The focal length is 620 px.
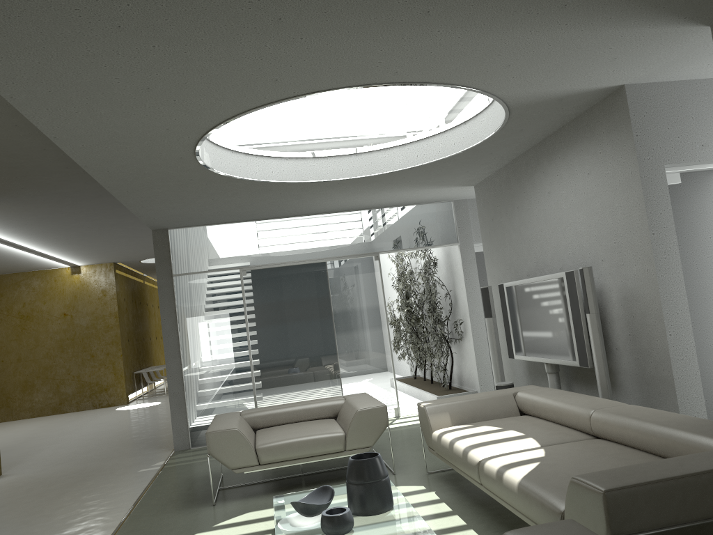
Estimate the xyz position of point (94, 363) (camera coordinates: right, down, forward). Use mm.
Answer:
(-5990, 2188, 14110)

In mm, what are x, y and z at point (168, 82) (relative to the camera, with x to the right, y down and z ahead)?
(-1018, -999, 3337)

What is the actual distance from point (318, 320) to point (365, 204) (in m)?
1.58

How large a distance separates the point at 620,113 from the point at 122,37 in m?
3.38

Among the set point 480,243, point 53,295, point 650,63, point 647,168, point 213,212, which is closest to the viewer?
point 650,63

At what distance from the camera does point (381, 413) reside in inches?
200

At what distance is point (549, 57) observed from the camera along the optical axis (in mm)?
3674

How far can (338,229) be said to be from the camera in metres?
7.99

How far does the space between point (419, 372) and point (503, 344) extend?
4230 mm

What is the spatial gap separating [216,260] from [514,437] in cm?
482

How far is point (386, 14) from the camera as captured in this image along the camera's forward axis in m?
2.89

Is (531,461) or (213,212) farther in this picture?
(213,212)

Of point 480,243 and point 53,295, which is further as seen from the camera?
point 53,295

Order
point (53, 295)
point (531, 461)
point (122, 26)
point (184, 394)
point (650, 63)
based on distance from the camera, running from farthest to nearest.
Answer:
point (53, 295)
point (184, 394)
point (650, 63)
point (531, 461)
point (122, 26)

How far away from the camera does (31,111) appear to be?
11.4 feet

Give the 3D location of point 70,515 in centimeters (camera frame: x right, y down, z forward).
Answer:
(-235, 204, 508)

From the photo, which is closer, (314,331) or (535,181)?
(535,181)

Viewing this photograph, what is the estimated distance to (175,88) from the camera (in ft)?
11.2

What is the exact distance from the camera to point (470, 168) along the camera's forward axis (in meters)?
6.46

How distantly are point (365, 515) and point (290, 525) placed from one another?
43 cm

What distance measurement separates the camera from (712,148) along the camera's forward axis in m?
4.40

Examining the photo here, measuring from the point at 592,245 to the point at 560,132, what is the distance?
1030 mm

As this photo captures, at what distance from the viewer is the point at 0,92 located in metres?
3.19
